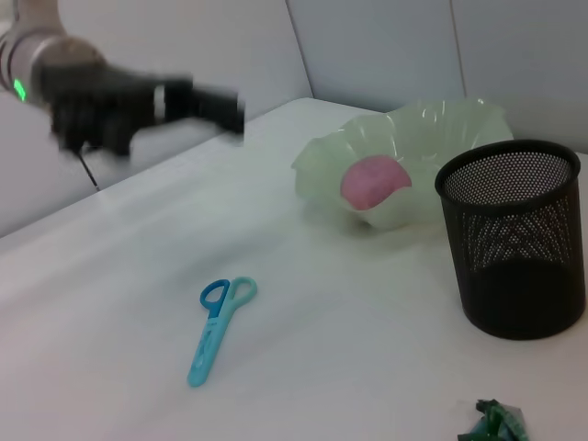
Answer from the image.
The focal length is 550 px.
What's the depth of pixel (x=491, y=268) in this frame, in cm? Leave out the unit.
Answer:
33.8
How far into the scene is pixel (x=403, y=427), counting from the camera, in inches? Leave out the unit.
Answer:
12.9
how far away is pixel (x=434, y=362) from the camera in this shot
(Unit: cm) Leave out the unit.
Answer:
36.2
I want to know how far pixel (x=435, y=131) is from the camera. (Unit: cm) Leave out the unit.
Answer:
60.3
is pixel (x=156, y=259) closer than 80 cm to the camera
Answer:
Yes.
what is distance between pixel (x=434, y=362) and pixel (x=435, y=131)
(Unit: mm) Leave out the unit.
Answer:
311
